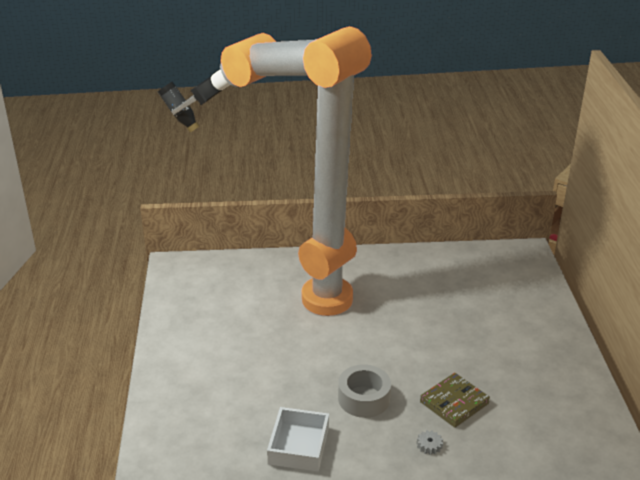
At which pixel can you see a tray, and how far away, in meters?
[298,439], 1.828 meters

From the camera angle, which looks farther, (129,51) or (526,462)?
(129,51)

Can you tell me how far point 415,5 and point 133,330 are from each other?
2466 mm

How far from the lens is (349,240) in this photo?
83.11 inches

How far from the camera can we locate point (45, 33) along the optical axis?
448.9 cm

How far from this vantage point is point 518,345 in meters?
2.072

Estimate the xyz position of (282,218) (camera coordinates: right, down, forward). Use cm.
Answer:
(-9.8, -5.6, 234.3)

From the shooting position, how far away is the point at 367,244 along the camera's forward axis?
2408 mm

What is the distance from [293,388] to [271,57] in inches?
28.45

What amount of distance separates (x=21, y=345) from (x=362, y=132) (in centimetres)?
197.6

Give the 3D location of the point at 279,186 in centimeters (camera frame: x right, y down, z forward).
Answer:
(-17.7, -23.3, 391.8)

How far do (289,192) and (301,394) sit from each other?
2013mm

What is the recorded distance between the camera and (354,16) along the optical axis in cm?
466.2

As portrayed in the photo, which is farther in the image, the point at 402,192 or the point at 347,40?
the point at 402,192

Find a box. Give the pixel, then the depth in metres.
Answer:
(454, 399), 1.896 metres

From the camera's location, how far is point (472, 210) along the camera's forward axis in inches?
93.25

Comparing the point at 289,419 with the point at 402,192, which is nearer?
the point at 289,419

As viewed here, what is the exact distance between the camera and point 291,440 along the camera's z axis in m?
1.826

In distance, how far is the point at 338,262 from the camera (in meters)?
2.088
